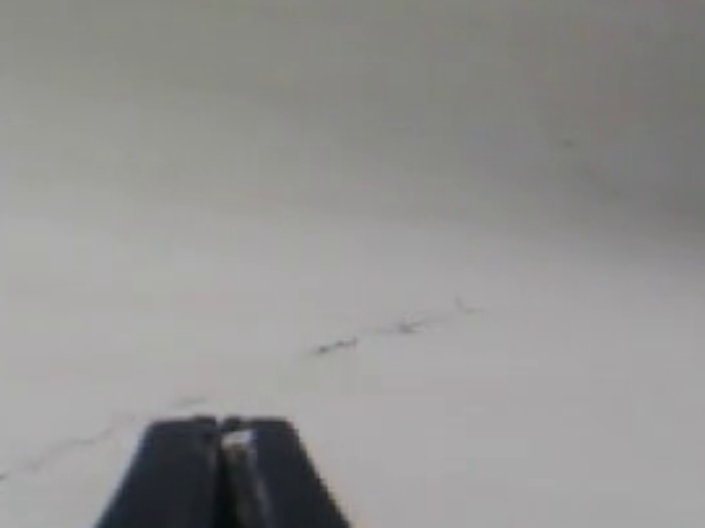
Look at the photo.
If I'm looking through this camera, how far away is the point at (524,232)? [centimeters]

43.3 cm.

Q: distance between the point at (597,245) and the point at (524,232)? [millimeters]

23 mm.

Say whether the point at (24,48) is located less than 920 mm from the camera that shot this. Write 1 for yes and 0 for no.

1

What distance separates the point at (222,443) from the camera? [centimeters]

10.9 cm.

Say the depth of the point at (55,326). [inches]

14.7 in.

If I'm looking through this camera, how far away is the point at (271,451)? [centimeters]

10.9 cm.

